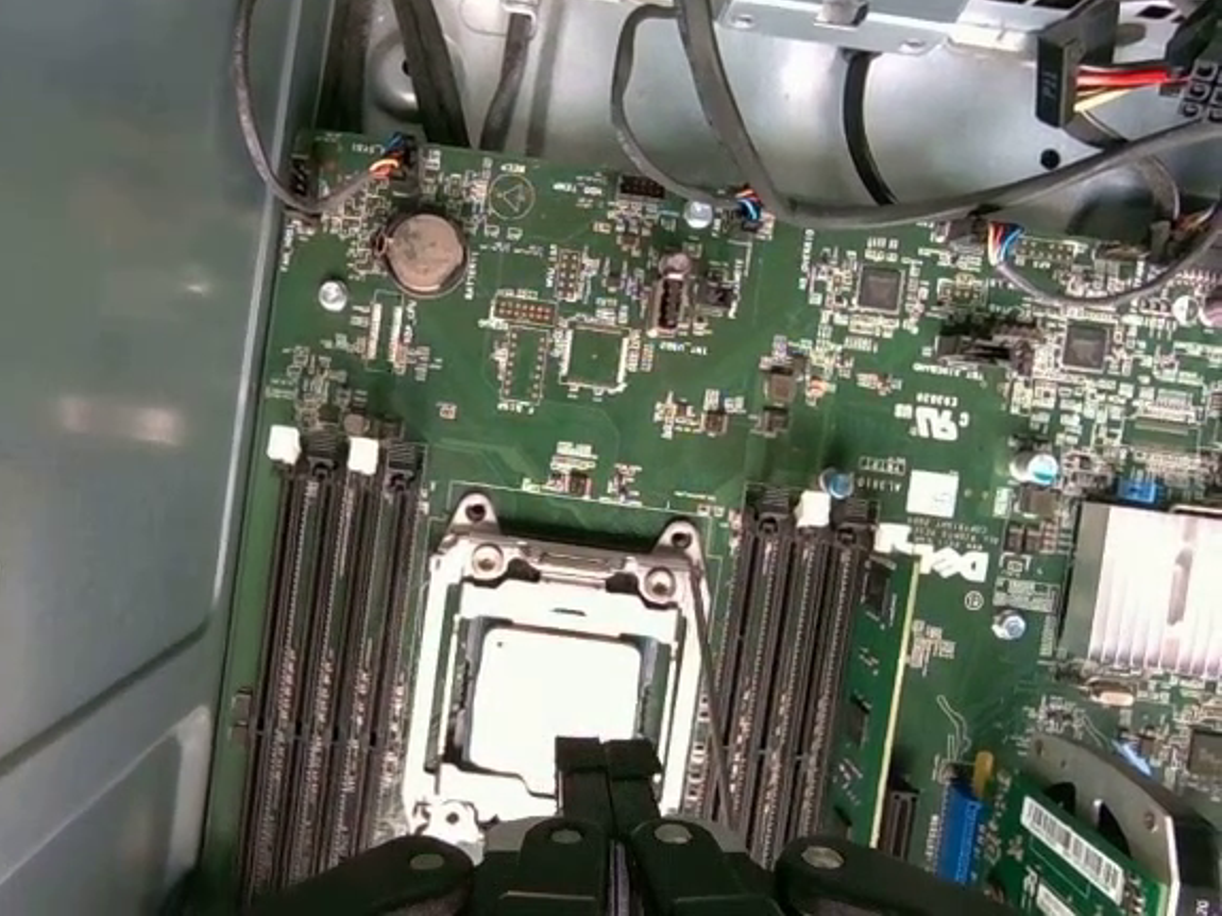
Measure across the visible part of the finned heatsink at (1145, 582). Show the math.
Actual size ≈ 4.2 cm
Edge pixels: (1139, 667), (1151, 508)
Apparent size = √((1151 - 1139)² + (667 - 508)²) = 159 px
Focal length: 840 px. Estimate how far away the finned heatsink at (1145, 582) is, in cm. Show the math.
Depth = focal length × actual size / apparent size = 840 × 4.2 / 159 = 22.2 cm
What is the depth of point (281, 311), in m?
0.228
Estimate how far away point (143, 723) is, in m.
0.187
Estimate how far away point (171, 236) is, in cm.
17.0
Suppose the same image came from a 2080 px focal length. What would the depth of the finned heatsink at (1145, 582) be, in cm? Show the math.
Depth = focal length × actual size / apparent size = 2080 × 4.2 / 159 = 54.9 cm
